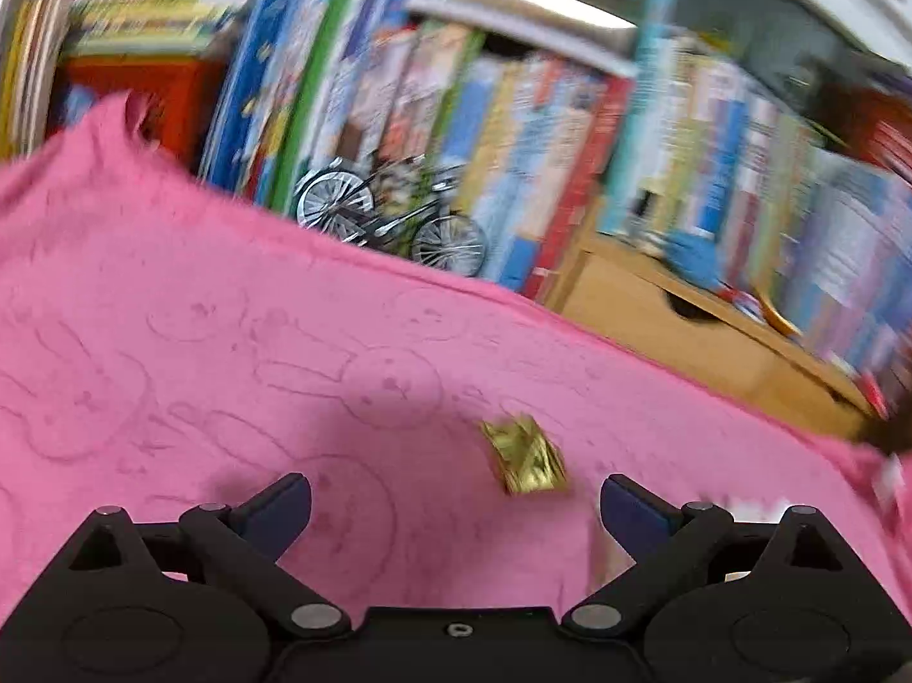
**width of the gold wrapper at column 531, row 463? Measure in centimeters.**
approx. 3.0 cm

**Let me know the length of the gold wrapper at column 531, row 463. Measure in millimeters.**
approx. 44 mm

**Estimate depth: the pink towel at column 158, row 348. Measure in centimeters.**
approx. 22.6 cm

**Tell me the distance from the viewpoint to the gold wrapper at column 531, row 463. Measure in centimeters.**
approx. 24.1 cm

